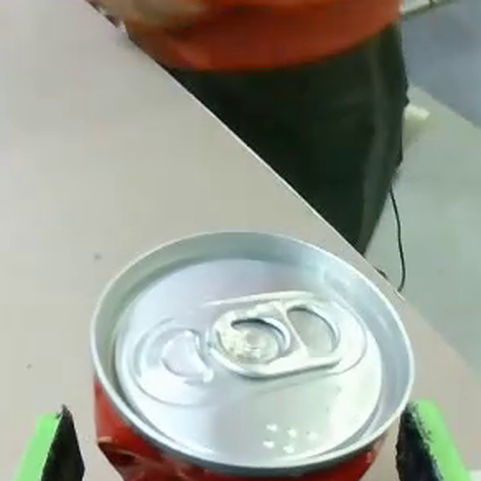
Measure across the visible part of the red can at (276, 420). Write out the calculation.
Physical span ≈ 4.8 cm
Endpoints: (98, 428), (397, 415)
Span in the image = sqrt((397 - 98)^2 + (428 - 415)^2) = 299 px
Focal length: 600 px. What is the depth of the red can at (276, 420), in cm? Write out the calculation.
Distance = focal length * physical span / span in the image = 600 * 4.8 / 299 = 9.6 cm
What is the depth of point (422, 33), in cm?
199.8
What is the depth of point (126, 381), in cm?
9.0
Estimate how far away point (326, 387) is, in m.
0.092
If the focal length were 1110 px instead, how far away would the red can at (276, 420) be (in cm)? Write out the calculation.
Distance = focal length * physical span / span in the image = 1110 * 4.8 / 299 = 17.8 cm
